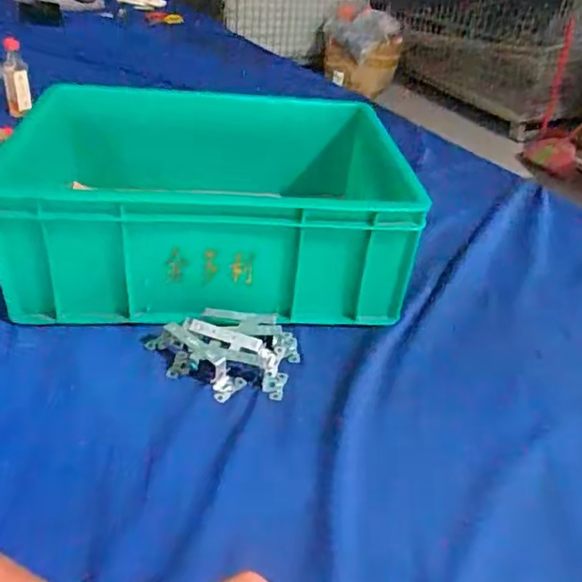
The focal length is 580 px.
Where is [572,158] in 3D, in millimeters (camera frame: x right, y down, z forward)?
(1305, -614, 2630)

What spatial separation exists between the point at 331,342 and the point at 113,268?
22.4 centimetres

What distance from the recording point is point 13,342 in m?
0.55

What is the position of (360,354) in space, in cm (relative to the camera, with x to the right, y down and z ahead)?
(7.1, 6.4, 58.5)

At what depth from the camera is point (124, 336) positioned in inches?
21.89

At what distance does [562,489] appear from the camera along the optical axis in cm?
49.4

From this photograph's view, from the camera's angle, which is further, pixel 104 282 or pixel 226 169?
pixel 226 169

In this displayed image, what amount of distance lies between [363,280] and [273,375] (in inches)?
5.15

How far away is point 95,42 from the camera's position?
148.5cm

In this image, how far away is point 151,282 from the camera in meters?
0.55

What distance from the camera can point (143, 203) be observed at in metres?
0.49

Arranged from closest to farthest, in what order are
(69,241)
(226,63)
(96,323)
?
(69,241) → (96,323) → (226,63)

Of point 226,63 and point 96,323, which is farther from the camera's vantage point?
point 226,63

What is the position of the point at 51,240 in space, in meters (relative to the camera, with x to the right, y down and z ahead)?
(-0.209, -0.045, 0.507)

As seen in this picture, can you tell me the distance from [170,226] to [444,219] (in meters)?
0.45

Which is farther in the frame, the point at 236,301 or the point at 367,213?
the point at 236,301

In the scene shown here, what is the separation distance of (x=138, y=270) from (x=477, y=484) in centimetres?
35.9

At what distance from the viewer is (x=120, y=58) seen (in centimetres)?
150.5

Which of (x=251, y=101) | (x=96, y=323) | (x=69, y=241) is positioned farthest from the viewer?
(x=251, y=101)

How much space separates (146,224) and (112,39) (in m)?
1.20

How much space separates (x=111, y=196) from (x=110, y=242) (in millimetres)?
50

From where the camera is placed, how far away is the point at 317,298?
1.900ft

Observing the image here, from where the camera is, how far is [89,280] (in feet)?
1.77
